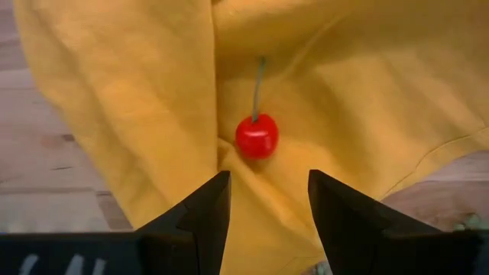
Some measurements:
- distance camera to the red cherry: 13.4 centimetres
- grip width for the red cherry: 2.3 centimetres
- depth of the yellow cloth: 11.8 centimetres
